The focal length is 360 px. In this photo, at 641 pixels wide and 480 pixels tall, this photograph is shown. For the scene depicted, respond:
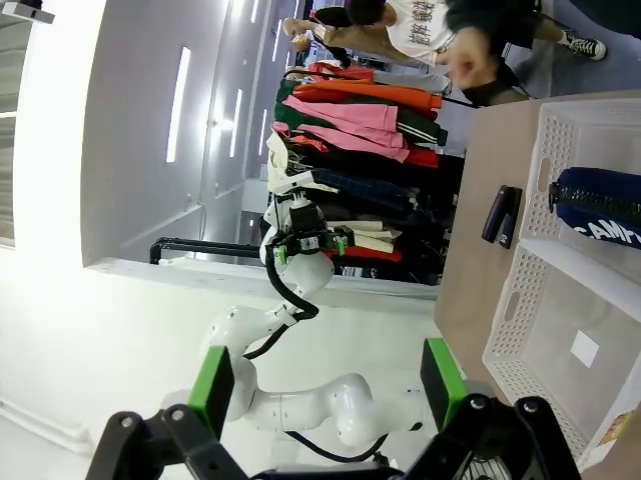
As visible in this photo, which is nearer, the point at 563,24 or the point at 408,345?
the point at 563,24

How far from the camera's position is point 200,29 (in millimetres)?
2883

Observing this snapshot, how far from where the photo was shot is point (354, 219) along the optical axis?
201.8 centimetres

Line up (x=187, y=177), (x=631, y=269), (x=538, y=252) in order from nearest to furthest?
1. (x=631, y=269)
2. (x=538, y=252)
3. (x=187, y=177)

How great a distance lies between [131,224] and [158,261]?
1.446 ft

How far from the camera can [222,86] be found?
3.848 metres

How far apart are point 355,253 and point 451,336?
128.6 centimetres

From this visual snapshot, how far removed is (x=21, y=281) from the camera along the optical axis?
1.742 metres

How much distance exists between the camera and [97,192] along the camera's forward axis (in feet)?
6.126

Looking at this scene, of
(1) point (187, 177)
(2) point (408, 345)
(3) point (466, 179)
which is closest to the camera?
(3) point (466, 179)

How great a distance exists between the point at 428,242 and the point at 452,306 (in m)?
2.051

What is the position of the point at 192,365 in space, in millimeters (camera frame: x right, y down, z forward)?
(-719, 670, 1874)

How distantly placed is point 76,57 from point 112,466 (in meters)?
2.221

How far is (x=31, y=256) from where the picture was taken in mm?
1714

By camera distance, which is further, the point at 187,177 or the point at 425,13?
the point at 187,177

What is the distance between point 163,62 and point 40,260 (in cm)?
169.1

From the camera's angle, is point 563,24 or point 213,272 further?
point 213,272

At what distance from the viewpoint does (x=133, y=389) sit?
191.0 centimetres

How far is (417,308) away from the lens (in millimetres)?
2055

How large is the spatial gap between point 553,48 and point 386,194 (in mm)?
1265

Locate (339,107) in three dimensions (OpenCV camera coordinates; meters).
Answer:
(0.084, -0.669, 1.676)

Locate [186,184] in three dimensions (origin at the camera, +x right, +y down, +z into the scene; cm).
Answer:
(-132.0, -60.0, 337.2)

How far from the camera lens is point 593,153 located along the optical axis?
1.339 ft
